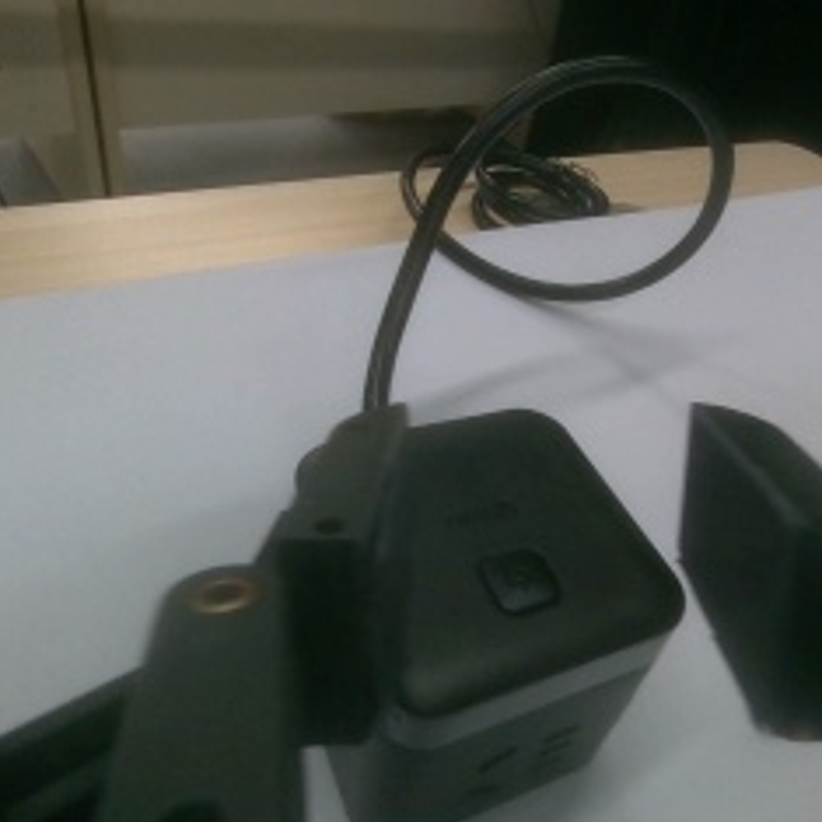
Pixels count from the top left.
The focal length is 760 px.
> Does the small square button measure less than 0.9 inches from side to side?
Yes
